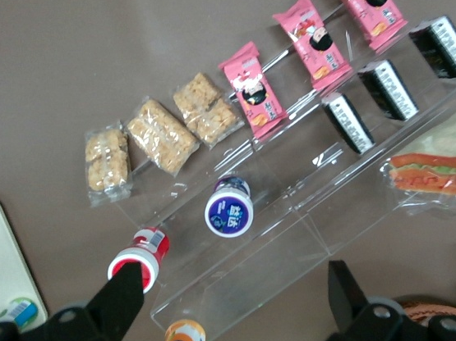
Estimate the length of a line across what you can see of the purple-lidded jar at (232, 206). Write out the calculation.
Physical size: about 5.1 cm
Edge pixels: (206, 206), (252, 206)
Size in the image = 252 - 206 = 46 px
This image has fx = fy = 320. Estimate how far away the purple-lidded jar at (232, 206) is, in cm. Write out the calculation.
Distance = focal length * physical size / size in the image = 320 * 5.1 / 46 = 35.5 cm
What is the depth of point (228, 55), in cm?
48.7
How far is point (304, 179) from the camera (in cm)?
52.1
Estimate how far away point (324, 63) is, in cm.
43.0
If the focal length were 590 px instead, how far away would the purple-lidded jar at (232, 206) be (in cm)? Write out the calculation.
Distance = focal length * physical size / size in the image = 590 * 5.1 / 46 = 65.4 cm
